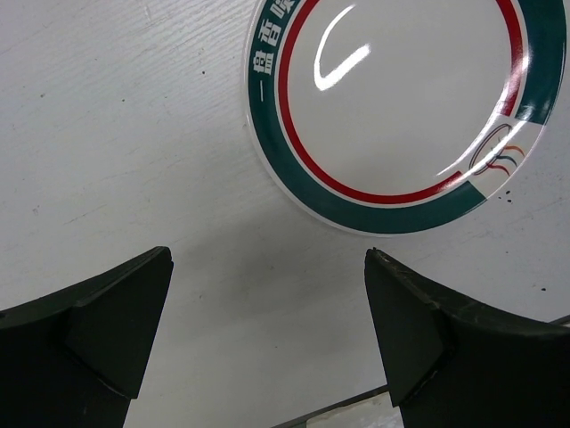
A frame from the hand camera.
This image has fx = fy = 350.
Estimate the true distance between the spot at (362, 174) and the plate at (400, 98).
=> around 2.0 inches
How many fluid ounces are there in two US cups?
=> There are 16 US fluid ounces in two US cups.
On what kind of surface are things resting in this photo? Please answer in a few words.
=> A pale, light grey surface
Say the depth of the spot at (322, 45).
=> around 7.8 inches
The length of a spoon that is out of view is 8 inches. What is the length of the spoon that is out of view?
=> The spoon is 8 inches long.
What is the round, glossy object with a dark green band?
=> The round, glossy object is a plate.
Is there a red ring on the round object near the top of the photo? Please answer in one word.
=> Yes
